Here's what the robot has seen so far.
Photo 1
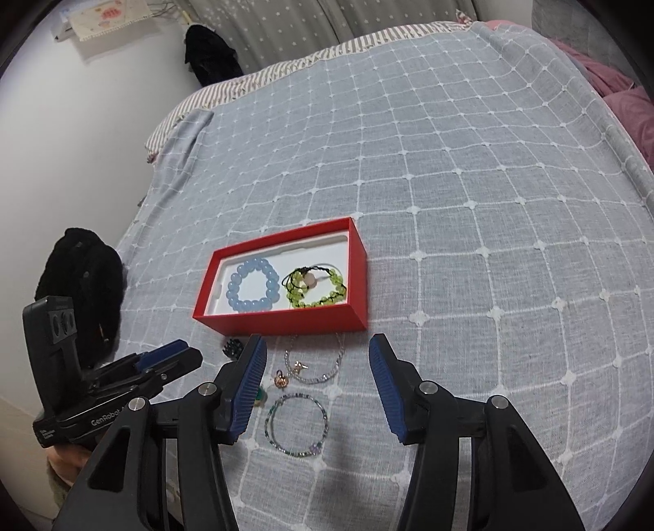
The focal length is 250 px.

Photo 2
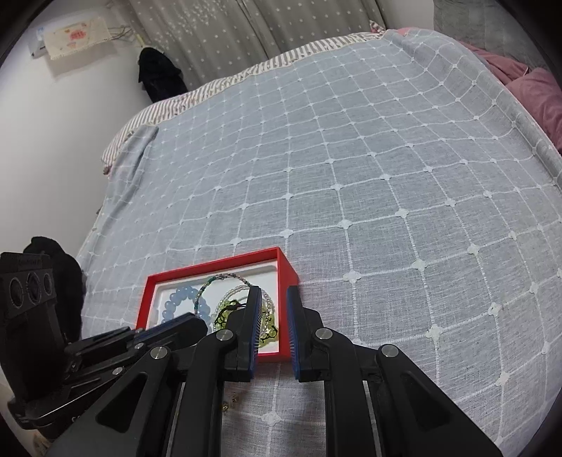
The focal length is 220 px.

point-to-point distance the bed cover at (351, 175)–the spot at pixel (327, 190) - 0.046 meters.
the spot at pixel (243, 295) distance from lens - 0.193 meters.
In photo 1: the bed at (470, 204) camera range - 0.252 meters.
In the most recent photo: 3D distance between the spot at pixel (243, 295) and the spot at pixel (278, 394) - 0.100 meters.
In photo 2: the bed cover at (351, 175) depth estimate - 0.295 meters.
